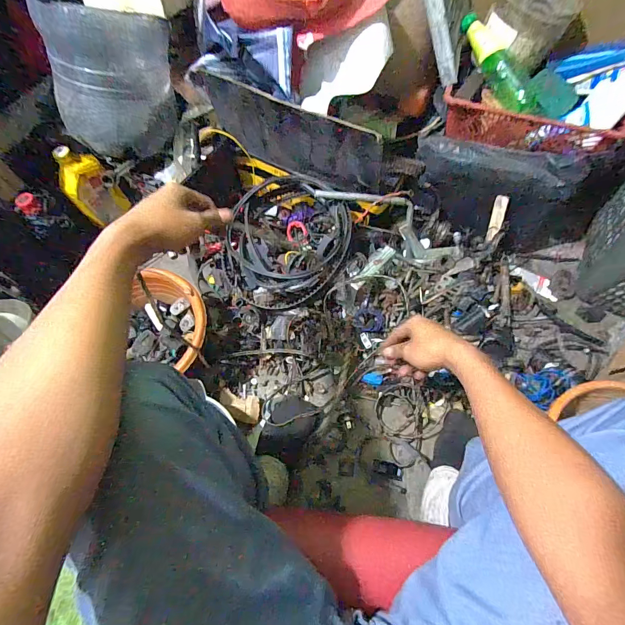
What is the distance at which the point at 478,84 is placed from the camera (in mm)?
691

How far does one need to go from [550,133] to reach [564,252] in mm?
332

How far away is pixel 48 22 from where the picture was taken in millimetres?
624

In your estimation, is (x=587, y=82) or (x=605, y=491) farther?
(x=587, y=82)

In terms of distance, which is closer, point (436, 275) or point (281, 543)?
point (281, 543)

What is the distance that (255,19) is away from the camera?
58.1 cm

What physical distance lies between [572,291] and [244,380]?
0.771 m

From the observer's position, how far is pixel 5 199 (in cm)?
81.0

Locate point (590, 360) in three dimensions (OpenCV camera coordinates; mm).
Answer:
(596, 103, 762)

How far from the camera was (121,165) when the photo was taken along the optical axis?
0.795 m

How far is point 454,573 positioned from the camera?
379mm

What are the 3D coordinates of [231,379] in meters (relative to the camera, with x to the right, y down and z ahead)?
(-0.179, 0.148, 0.783)

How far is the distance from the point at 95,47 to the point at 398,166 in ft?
2.107

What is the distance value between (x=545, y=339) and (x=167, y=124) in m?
0.977

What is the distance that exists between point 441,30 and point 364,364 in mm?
632

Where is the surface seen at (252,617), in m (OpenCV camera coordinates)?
(-0.057, 0.287, 0.335)

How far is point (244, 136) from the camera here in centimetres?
80.2

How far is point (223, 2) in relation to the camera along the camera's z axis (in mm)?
593

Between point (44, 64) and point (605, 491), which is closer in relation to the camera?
point (605, 491)

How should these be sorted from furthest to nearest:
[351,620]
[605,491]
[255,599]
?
1. [351,620]
2. [255,599]
3. [605,491]

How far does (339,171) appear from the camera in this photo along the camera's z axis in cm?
75.6

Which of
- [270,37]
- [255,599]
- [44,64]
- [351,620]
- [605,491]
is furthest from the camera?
[44,64]

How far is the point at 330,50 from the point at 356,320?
1.652 ft
